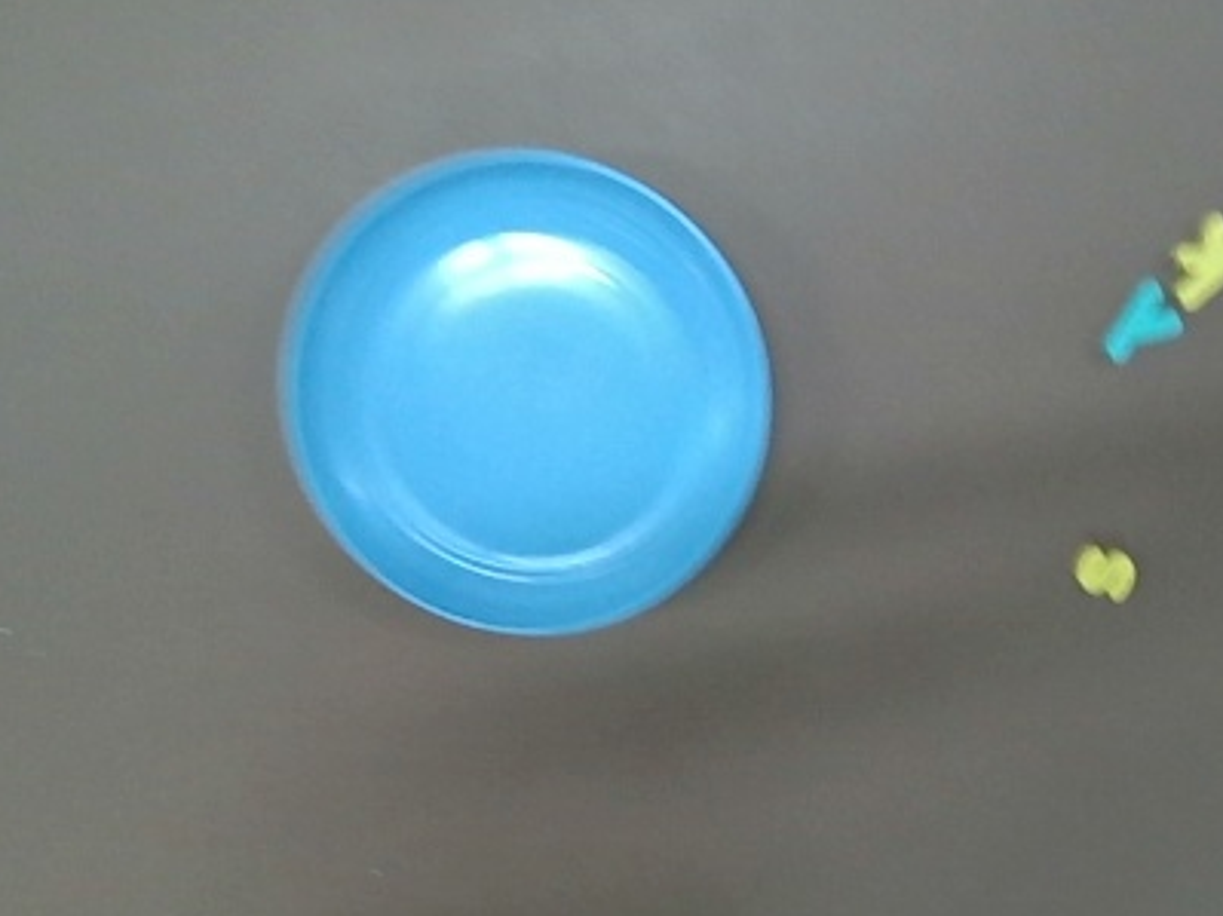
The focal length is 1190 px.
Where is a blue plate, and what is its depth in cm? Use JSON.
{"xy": [525, 359], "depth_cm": 50.2}
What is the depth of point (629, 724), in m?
0.546
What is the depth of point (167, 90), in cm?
48.3
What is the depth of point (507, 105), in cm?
48.4
